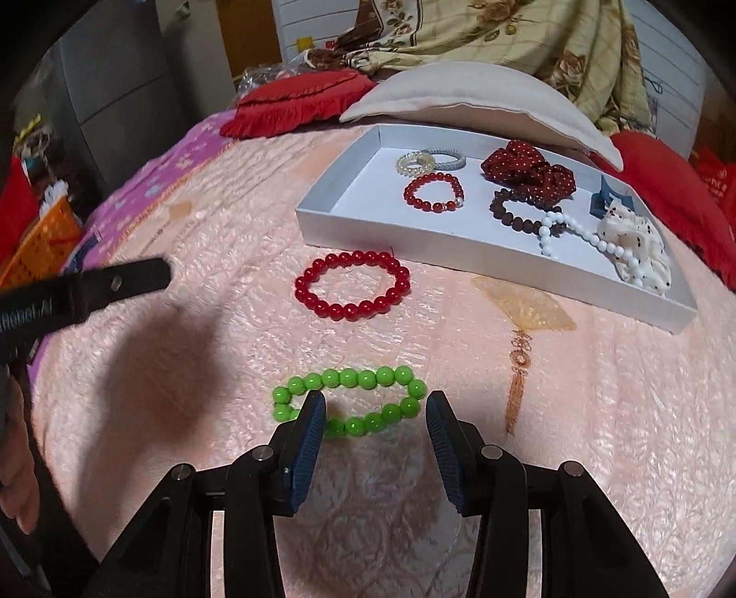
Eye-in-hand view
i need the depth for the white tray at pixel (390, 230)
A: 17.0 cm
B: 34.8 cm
A
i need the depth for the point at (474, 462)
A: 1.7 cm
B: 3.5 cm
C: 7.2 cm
C
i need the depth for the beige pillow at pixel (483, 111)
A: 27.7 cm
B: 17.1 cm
A
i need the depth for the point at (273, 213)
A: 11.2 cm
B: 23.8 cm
B
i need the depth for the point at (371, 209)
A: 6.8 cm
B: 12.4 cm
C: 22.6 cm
C
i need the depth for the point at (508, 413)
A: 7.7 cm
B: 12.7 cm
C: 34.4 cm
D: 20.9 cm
B
